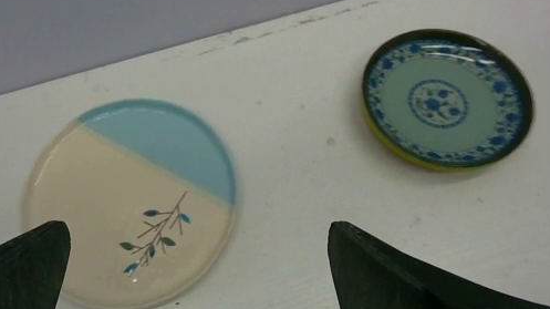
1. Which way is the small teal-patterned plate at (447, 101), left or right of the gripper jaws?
Right!
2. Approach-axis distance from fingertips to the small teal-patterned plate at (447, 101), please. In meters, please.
About 0.230 meters along the axis.
